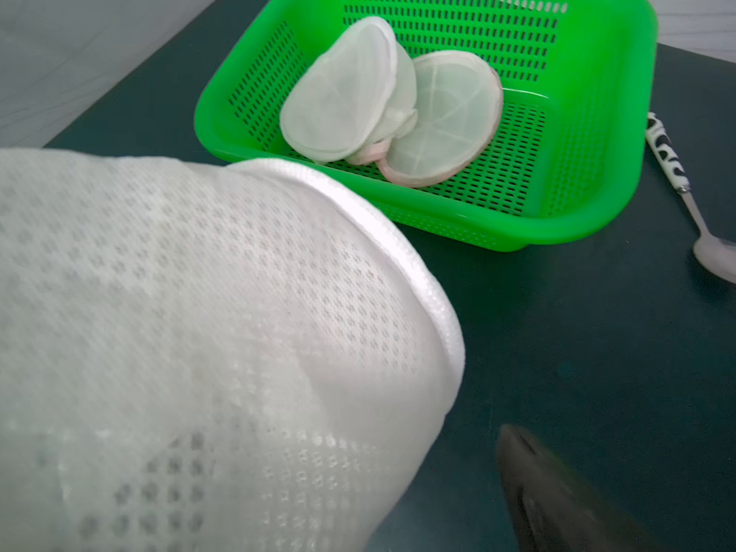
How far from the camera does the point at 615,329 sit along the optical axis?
274 millimetres

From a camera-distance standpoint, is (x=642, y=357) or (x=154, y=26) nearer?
(x=642, y=357)

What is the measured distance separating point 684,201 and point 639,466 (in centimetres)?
22.8

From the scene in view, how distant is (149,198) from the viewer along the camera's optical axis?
0.077 m

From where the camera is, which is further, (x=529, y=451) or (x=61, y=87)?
(x=61, y=87)

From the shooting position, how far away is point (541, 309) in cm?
28.7

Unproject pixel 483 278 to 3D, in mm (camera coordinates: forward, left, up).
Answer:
(303, -109, -2)

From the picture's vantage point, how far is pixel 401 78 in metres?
0.313

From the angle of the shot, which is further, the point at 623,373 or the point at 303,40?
the point at 303,40

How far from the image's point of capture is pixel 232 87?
321 millimetres

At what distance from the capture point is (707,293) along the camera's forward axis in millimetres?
276

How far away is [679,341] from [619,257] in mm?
75

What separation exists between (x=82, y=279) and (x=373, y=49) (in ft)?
1.174

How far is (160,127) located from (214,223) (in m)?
0.508

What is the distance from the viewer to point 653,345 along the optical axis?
0.266m

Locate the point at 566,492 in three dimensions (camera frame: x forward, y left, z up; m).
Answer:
(0.072, -0.043, -0.044)

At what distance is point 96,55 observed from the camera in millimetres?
479
